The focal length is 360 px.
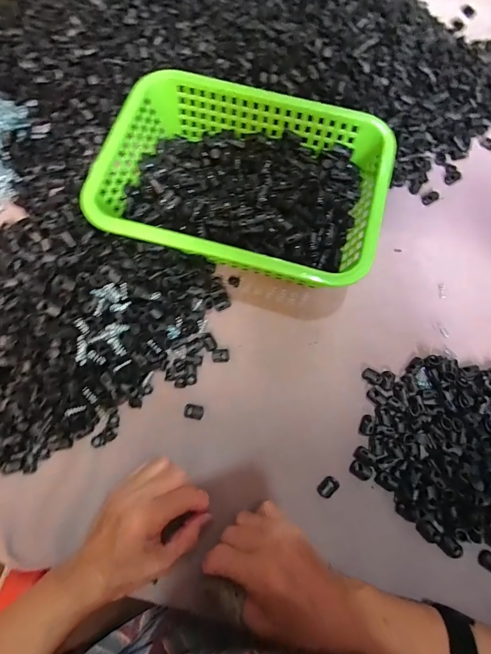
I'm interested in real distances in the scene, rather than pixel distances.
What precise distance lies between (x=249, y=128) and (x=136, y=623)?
55.6 centimetres

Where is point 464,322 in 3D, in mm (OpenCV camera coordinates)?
(254, -5, 422)

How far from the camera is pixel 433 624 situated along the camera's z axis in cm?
29.7

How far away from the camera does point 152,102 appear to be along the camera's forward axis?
16.96 inches

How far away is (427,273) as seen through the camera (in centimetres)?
44.6

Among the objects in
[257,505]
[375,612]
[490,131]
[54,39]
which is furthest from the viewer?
[490,131]

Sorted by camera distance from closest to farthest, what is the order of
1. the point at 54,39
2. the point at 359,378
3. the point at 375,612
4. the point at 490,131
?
1. the point at 375,612
2. the point at 359,378
3. the point at 54,39
4. the point at 490,131

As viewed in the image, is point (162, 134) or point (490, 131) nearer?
point (162, 134)

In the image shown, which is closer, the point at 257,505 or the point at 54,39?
the point at 257,505

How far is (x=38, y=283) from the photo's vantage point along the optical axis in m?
0.36

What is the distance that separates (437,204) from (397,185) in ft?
0.18

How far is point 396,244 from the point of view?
1.487 ft

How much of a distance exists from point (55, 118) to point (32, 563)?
52.8 cm

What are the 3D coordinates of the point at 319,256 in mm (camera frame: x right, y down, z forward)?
(82, -78, 402)

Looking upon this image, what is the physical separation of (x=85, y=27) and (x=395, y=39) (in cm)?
39.9

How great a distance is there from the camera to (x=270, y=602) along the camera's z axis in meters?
0.29

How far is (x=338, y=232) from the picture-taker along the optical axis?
403 millimetres

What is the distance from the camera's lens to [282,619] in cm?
28.3

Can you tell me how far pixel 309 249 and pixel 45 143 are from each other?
1.222 ft

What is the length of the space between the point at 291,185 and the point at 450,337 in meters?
0.25

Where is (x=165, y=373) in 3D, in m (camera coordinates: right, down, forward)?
(-0.086, 0.050, 0.392)

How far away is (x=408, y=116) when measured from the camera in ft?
1.59

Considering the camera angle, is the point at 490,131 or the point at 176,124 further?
the point at 490,131
